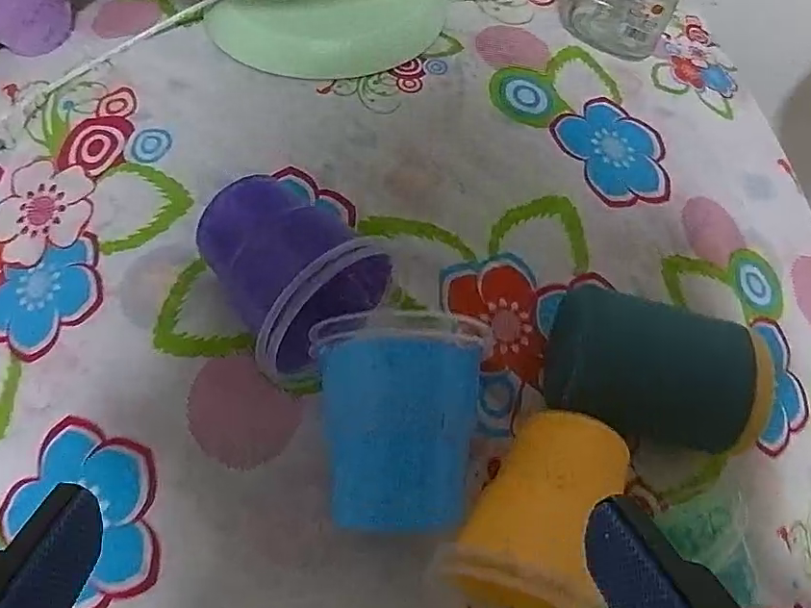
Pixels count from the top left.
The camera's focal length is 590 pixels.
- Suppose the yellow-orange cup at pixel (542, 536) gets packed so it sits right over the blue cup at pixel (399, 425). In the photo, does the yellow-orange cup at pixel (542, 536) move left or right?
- left
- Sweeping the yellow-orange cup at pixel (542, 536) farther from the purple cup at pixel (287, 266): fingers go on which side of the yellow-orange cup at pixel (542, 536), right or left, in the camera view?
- left
